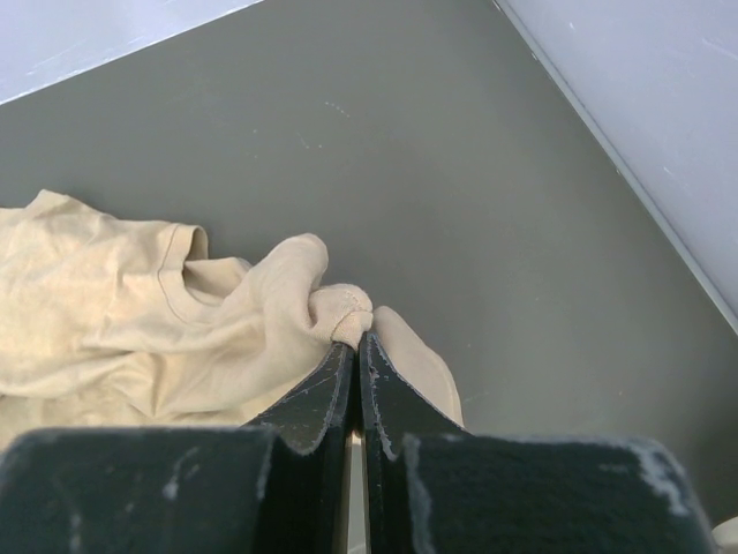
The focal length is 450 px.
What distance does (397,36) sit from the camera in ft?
1.551

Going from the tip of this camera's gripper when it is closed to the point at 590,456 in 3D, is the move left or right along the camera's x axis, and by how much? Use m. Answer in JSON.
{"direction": "right", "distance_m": 0.020}

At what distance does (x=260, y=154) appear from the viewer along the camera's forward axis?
43.7 cm

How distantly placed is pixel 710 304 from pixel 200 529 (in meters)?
0.471

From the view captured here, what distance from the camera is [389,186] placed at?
42.5 centimetres

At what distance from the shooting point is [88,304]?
0.354m

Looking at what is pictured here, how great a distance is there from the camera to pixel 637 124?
43.2cm

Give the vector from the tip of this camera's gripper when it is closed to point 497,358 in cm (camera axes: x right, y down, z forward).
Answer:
(11.2, 4.5, 23.0)

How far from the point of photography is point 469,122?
0.443 meters

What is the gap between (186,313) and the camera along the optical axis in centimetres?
34.2

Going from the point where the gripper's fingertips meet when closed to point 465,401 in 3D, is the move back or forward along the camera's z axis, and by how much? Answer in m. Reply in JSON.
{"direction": "forward", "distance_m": 0.221}

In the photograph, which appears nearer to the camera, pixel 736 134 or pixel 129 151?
pixel 736 134

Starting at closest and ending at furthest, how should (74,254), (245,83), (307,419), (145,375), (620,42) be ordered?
(307,419) < (145,375) < (74,254) < (620,42) < (245,83)

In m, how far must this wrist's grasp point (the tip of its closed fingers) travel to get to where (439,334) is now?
0.247

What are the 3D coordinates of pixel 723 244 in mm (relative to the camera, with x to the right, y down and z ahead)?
(321, -33, 404)

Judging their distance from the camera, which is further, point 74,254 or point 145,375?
point 74,254

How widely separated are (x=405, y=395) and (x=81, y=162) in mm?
470

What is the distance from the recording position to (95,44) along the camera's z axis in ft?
1.465

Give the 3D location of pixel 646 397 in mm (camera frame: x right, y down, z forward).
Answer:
(228, 96, 368)

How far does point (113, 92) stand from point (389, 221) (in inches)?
12.41

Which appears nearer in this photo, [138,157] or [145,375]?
[145,375]

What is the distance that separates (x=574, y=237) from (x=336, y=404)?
1.244 feet

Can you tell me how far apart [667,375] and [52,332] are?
1.640 ft

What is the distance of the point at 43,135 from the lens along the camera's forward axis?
44.6cm

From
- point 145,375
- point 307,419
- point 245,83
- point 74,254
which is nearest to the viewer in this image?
point 307,419

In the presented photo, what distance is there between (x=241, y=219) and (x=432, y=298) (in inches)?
7.45

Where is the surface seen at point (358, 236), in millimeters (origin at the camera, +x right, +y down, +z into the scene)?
(-10, -41, 412)
